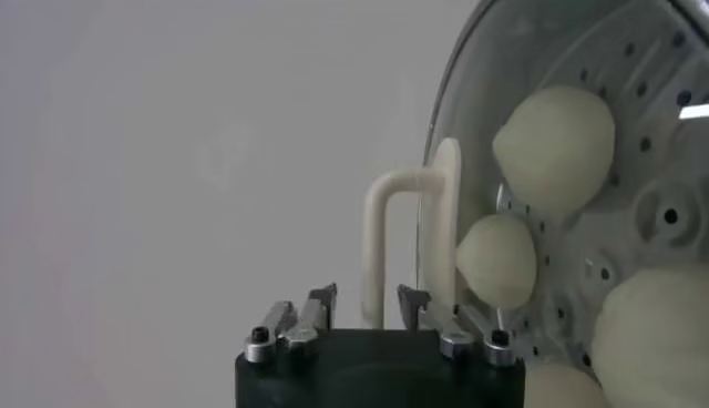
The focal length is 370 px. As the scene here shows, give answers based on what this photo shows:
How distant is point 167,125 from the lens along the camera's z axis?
51.1cm

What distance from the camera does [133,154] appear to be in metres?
0.514

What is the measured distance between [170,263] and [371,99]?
378 mm

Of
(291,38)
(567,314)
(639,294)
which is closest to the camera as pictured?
(639,294)

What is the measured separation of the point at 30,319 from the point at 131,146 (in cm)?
30.2

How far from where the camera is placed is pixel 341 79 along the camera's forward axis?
20.20 inches

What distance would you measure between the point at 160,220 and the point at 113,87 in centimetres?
19.6

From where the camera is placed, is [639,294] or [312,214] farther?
[312,214]

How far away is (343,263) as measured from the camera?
54.0cm

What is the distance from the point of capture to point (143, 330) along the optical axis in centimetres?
54.2

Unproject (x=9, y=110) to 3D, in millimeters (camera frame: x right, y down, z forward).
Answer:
(-490, -134, 510)

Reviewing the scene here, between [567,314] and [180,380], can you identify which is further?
[180,380]

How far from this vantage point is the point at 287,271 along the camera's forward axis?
0.539 metres

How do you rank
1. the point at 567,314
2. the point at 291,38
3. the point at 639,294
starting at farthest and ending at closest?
1. the point at 291,38
2. the point at 567,314
3. the point at 639,294

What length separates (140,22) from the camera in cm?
49.6

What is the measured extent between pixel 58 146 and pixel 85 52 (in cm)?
13.8

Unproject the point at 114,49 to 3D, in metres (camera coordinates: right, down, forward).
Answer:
(-0.336, -0.216, 0.500)

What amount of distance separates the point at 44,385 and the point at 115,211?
0.292 metres

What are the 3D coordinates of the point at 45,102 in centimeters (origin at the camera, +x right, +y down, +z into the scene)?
(-43.8, -14.5, 50.8)

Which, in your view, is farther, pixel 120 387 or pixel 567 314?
pixel 120 387

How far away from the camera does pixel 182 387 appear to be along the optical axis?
55.2 centimetres

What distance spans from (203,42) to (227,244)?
0.285 metres

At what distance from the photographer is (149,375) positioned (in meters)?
0.550
